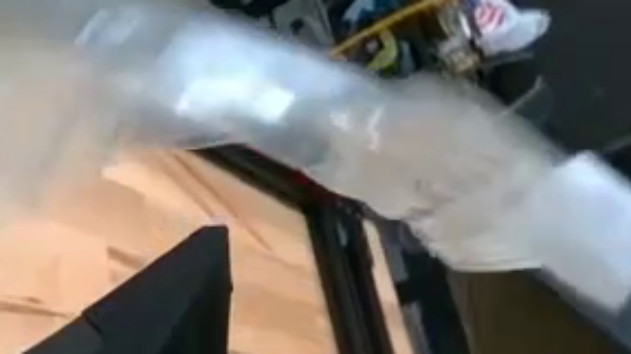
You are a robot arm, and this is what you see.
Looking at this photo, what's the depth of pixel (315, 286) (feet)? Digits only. 2.0
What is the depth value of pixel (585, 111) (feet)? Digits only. 11.0
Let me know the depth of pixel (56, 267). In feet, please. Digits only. 1.1
